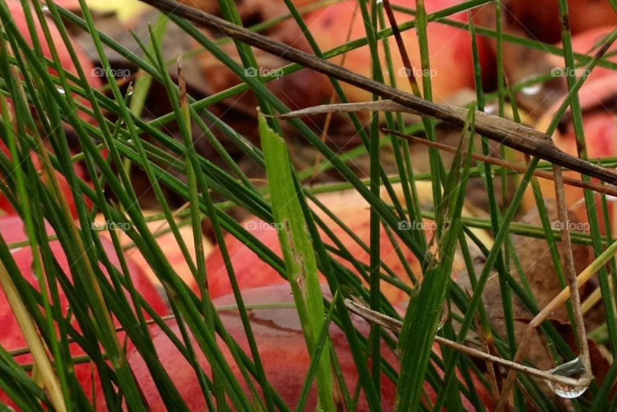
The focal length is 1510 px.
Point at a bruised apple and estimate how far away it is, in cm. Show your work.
Position in the image: (337, 236)
Edge pixels: (206, 259), (410, 249)
Apparent span = √((410 - 206)² + (259 - 249)²) = 204 px
Real span ≈ 6.3 cm
Distance = focal length · real span / apparent span = 1510 · 6.3 / 204 = 46.6 cm
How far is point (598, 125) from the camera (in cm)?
53.1
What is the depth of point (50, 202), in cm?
37.6
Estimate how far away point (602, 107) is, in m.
0.535
